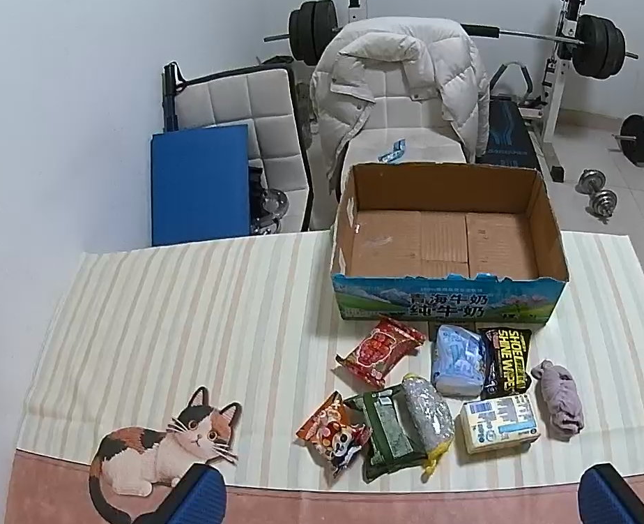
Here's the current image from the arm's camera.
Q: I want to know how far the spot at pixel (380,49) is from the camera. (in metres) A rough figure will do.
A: 1.30 m.
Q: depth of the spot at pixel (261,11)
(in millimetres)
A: 1889 mm.
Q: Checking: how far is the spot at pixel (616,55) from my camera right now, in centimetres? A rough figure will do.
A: 138 cm.
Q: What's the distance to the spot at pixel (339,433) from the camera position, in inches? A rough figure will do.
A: 20 in.
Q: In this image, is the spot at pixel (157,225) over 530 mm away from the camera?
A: Yes.
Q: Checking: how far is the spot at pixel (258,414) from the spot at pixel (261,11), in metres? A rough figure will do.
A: 1.99 m.
